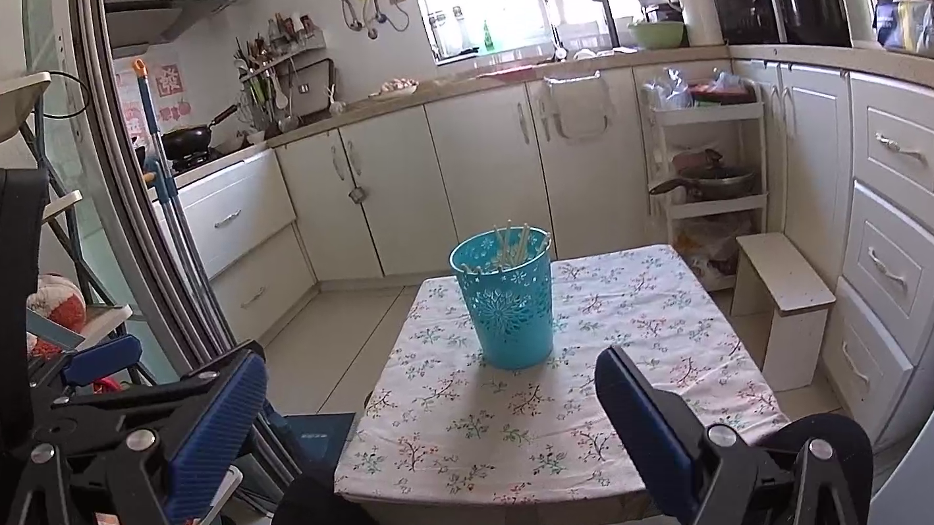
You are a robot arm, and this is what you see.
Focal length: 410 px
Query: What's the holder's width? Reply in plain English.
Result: The width across the holder works out to 111 millimetres.
